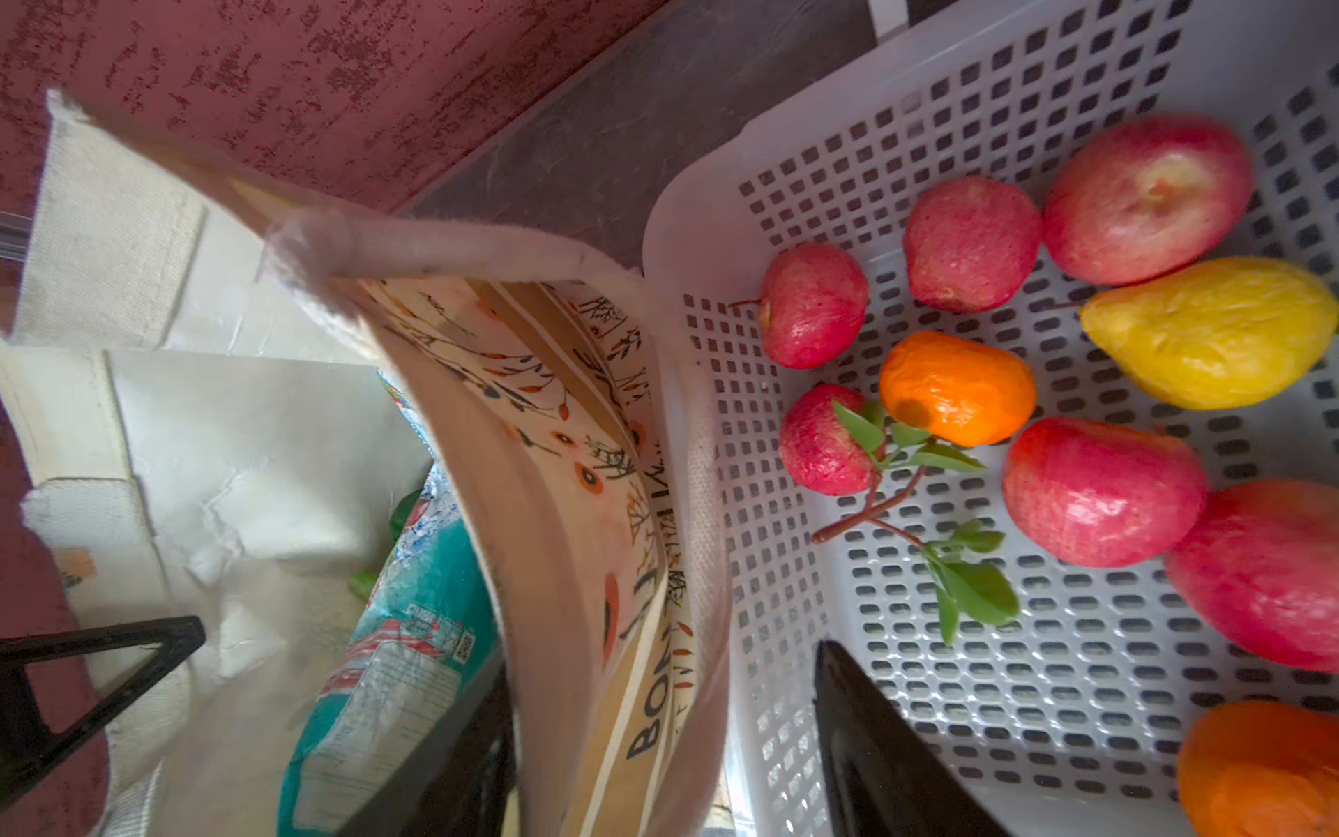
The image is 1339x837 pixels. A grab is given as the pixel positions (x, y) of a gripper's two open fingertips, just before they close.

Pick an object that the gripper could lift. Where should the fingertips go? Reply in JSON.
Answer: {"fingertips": [[868, 546], [1062, 611]]}

